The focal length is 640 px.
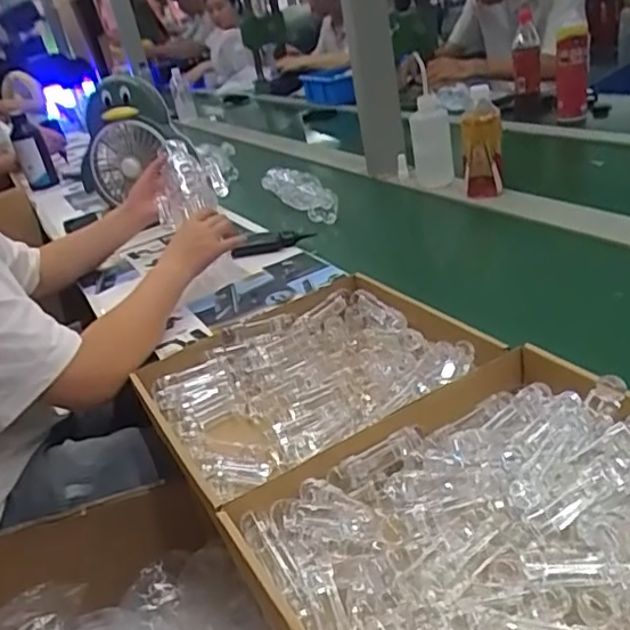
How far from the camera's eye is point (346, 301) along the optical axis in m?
0.791

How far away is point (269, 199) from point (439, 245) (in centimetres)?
46.1

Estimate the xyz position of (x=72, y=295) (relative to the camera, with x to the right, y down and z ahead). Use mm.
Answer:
(-453, -36, 1201)

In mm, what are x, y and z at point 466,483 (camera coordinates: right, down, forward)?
(109, 121, 459)

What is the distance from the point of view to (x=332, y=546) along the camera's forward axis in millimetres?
445

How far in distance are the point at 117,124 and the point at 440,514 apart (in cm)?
117.5

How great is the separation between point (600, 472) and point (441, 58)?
175.6 centimetres

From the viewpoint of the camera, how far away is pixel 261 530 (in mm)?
469

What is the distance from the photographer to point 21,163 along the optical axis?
1919 millimetres

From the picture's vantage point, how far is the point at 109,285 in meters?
1.107

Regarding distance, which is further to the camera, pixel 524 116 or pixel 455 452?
pixel 524 116

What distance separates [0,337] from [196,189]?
482 millimetres

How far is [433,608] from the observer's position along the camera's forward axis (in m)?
0.391

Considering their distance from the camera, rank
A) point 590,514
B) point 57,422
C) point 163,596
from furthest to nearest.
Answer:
point 57,422, point 163,596, point 590,514

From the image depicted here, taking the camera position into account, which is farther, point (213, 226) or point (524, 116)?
point (524, 116)

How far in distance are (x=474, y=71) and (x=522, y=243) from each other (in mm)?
1039

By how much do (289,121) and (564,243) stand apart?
133.9cm

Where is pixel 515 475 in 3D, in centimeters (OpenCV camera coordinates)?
(14.1, 11.3, 45.0)

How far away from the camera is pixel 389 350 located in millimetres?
689

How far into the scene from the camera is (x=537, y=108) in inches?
63.54

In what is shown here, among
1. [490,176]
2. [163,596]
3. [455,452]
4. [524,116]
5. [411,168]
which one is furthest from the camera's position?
[524,116]

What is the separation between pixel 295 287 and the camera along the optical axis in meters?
0.952

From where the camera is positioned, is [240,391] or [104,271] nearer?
[240,391]
